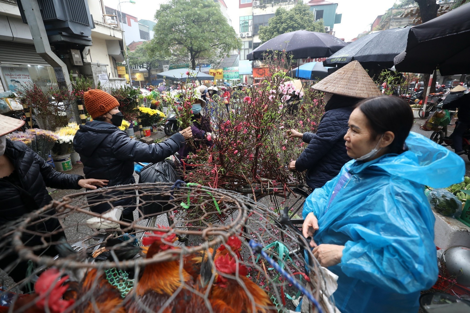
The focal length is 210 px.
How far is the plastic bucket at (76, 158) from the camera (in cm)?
513.7
